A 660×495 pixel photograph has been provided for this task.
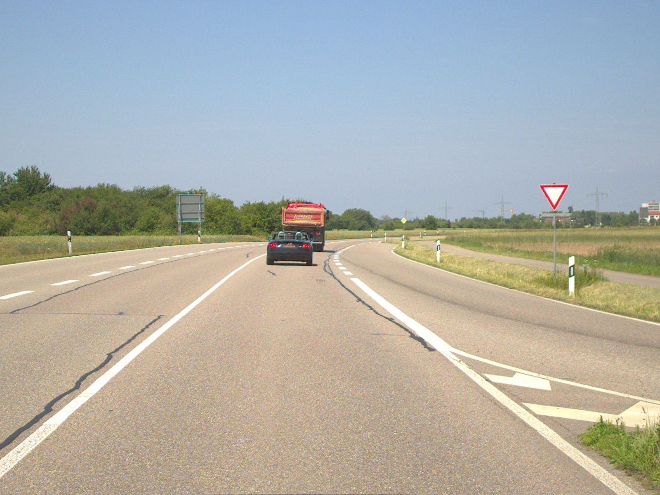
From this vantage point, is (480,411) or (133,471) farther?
(480,411)

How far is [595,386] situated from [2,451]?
658 cm

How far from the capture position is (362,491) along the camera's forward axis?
8.14 metres

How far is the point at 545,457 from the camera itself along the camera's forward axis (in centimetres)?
952

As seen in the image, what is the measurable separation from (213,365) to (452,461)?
6.03m

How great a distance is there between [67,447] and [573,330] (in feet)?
43.6

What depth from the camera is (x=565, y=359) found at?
16.5m

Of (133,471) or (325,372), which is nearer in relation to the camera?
(133,471)

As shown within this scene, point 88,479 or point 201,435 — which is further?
point 201,435

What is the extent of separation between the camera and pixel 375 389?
13.0 metres

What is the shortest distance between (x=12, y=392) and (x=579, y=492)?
590cm

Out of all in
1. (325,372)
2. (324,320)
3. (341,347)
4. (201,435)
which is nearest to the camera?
(201,435)

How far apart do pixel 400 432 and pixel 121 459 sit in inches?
91.3

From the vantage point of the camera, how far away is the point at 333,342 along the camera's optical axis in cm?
1801

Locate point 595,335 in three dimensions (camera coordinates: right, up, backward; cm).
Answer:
(386, -128, -2064)

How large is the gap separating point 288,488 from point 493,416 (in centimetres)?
357

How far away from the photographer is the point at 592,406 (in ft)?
39.9

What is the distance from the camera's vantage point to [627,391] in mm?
13391

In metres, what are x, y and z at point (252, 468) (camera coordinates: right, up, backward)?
(-0.48, -1.36, -8.76)

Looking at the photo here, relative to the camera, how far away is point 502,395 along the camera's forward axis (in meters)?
12.9

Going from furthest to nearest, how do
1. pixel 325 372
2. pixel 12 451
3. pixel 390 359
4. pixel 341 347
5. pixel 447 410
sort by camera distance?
pixel 341 347
pixel 390 359
pixel 325 372
pixel 447 410
pixel 12 451

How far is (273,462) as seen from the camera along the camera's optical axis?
9.04m

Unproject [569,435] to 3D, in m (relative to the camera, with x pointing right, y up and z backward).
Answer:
(1.77, -1.38, -10.45)
